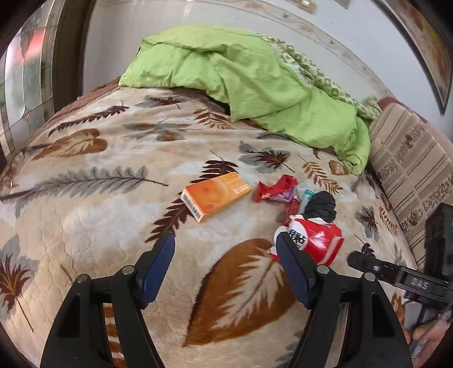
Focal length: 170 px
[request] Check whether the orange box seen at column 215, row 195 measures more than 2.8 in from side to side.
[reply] No
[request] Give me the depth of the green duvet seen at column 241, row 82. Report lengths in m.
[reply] 0.457
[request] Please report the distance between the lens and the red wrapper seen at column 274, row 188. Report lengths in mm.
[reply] 296
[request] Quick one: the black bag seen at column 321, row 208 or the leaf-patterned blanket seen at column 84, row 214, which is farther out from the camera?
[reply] black bag
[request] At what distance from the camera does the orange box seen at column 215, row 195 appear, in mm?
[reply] 235
